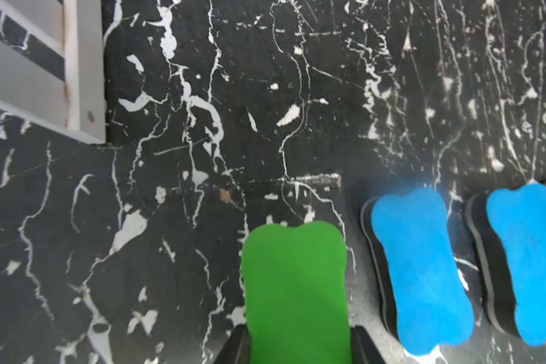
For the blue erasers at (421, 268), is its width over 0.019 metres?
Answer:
Yes
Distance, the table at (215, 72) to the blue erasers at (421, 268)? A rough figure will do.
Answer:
About 0.14 metres
